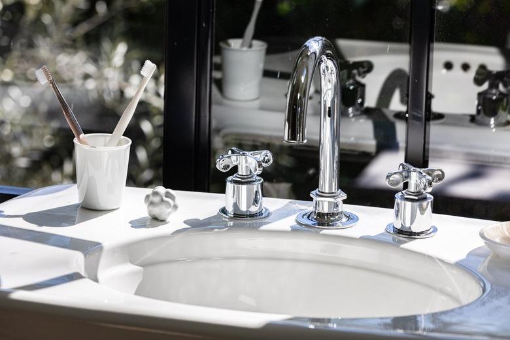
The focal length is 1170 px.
Say whether the toothbrush at [131, 104] is located less than 75 cm from the camera that shot this. -> nope
Could you estimate how far the spot at [187, 250] is from the camera? -> 145 cm
Camera-wise, the chrome faucet or the spot at [265, 131], which is closer? -> the chrome faucet
Measure the chrome faucet at [328, 131] to the toothbrush holder cup at [101, 171], straight line. -> 29 cm
Depth reading at the white ceramic sink basin at [285, 274]? -> 144 cm
